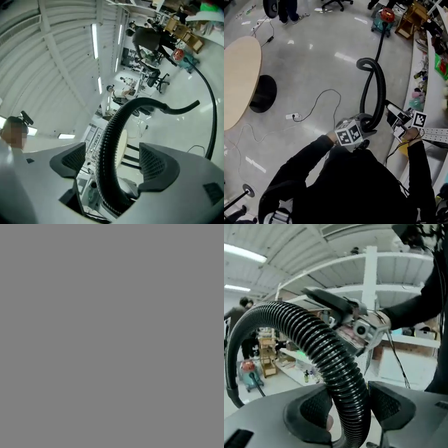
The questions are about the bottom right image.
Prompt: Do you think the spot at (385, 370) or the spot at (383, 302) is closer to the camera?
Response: the spot at (385, 370)

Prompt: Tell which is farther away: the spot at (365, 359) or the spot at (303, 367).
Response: the spot at (303, 367)

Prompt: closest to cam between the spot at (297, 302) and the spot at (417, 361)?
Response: the spot at (417, 361)

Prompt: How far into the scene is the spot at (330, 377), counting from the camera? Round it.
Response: around 7cm

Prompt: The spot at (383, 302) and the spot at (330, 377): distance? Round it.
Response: around 114cm

